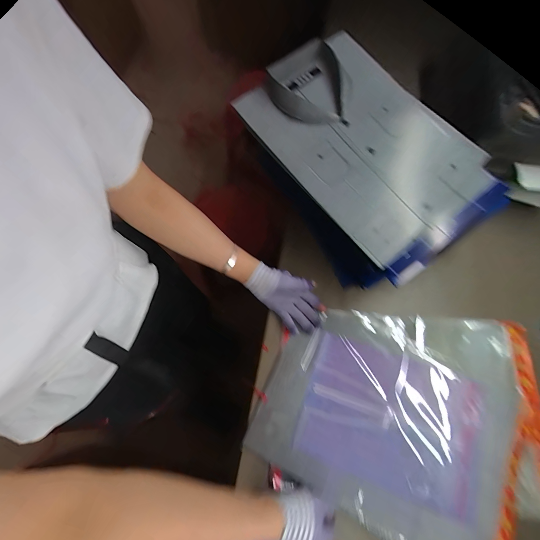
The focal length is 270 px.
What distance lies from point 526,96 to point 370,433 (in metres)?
0.707

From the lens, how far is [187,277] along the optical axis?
68.7 centimetres

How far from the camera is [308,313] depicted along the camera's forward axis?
20.55 inches

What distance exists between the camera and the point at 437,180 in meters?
0.484

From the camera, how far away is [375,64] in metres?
0.509

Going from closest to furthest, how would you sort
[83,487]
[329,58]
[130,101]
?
[83,487]
[130,101]
[329,58]

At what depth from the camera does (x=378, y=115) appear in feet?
1.612

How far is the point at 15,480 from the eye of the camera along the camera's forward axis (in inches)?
8.57

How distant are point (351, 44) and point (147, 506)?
2.502 ft

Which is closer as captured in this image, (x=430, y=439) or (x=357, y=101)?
(x=430, y=439)

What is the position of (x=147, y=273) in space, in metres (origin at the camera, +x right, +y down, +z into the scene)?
(-0.192, 0.006, 0.419)

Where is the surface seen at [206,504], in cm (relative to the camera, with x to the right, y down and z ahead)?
(-7.0, 26.1, 29.7)

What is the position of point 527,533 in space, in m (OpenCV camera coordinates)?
(0.398, 0.406, 0.412)

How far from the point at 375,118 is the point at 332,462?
23.79 inches

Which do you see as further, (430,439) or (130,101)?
(430,439)

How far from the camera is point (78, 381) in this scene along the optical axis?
0.351m

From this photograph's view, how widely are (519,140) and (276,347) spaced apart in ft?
2.016

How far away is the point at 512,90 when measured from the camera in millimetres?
506

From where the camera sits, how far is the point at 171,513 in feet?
0.899

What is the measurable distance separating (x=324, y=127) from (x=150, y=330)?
613 millimetres

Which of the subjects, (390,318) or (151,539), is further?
(390,318)

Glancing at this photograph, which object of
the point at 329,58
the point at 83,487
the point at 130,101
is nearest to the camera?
the point at 83,487

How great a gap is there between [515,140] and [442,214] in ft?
0.763
